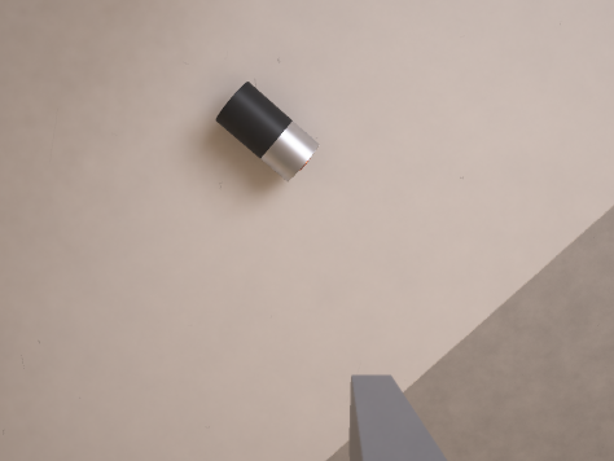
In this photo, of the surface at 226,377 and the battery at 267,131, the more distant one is the surface at 226,377.
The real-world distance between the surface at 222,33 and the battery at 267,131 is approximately 7.4 centimetres.
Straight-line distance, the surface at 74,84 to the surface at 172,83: 6.6 centimetres.
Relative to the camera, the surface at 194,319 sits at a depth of 42.3 centimetres.
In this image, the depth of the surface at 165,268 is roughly 41.1 centimetres.
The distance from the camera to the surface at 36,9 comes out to 36.3 centimetres.
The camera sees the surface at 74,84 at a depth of 37.5 centimetres.
